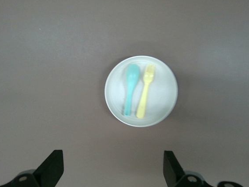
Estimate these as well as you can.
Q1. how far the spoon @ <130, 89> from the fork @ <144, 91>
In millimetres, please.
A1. Somewhere around 41 mm.

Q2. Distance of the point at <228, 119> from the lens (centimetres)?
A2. Looks like 50.0 cm.

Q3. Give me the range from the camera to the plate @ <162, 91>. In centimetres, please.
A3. It's roughly 47.7 cm from the lens.

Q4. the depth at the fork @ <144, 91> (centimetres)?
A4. 47.3 cm.

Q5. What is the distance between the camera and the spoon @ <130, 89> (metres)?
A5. That's 0.466 m.

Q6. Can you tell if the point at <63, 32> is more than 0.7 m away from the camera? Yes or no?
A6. no

